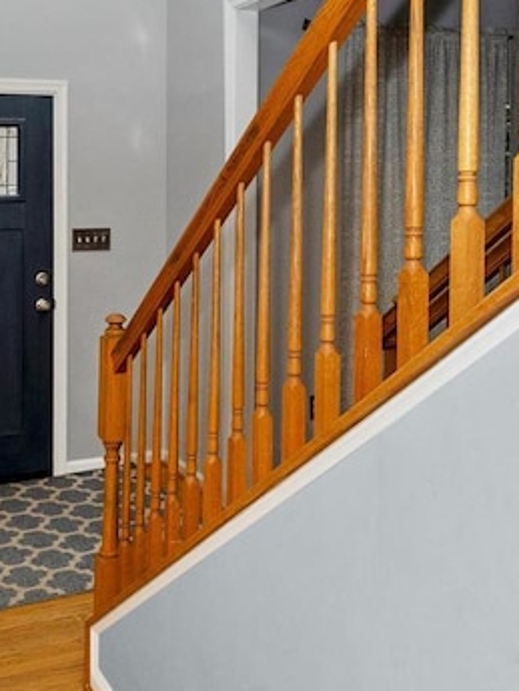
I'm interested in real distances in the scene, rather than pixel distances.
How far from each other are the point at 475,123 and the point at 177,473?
46.9 inches

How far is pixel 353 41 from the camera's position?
4418 mm

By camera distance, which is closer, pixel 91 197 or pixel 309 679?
pixel 309 679

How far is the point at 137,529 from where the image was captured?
8.37ft

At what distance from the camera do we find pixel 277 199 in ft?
13.6

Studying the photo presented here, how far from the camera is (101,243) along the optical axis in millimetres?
4497

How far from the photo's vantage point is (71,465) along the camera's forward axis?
181 inches

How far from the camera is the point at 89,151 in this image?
14.5 ft

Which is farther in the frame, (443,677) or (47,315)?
(47,315)

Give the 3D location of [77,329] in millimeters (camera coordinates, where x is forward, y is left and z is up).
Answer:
(4517, 914, 84)

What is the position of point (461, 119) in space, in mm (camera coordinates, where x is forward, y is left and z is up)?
(1362, -289, 332)

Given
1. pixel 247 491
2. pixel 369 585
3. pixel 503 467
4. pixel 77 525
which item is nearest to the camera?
pixel 503 467

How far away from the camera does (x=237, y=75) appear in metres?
3.99

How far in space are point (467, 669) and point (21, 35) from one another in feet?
12.2

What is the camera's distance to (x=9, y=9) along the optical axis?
4111 mm

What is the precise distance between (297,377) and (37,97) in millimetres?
2992

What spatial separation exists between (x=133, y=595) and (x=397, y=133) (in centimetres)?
304

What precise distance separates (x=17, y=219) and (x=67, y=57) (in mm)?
836

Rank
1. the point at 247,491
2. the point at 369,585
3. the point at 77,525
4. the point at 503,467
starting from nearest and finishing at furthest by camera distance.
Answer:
the point at 503,467 → the point at 369,585 → the point at 247,491 → the point at 77,525

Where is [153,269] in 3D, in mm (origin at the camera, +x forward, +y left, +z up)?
(4647, 548, 395)

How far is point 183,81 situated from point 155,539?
268 centimetres

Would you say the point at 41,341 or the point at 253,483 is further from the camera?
the point at 41,341

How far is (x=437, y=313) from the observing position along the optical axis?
1.81 m
